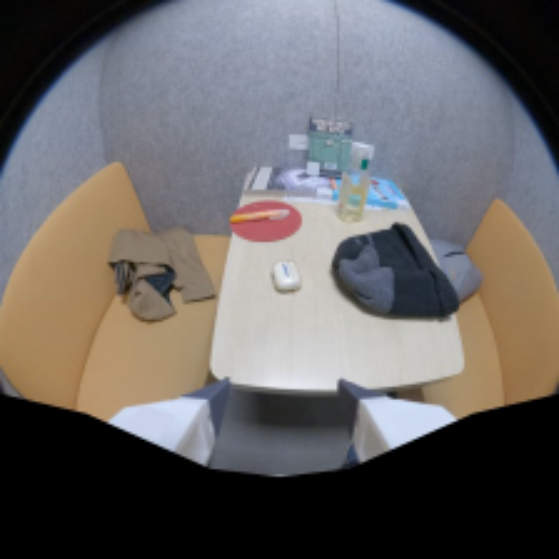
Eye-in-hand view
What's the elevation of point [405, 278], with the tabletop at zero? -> Measured up from the tabletop, point [405, 278] is at 47 mm.
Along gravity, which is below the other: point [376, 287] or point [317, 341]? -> Of point [376, 287] and point [317, 341], point [317, 341] is lower.
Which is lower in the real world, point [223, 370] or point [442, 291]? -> The one that's lower is point [223, 370].
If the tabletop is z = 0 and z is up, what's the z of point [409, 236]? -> Point [409, 236] is 45 mm above the tabletop.
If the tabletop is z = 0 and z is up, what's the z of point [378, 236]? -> Measured up from the tabletop, point [378, 236] is at 24 mm.
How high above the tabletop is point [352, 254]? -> Relative to the tabletop, the height of point [352, 254] is 40 mm.
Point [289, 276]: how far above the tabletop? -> Relative to the tabletop, the height of point [289, 276] is 23 mm.
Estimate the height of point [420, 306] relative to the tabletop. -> Point [420, 306] is 27 mm above the tabletop.
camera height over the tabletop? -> The lens's height over the tabletop is 300 mm.
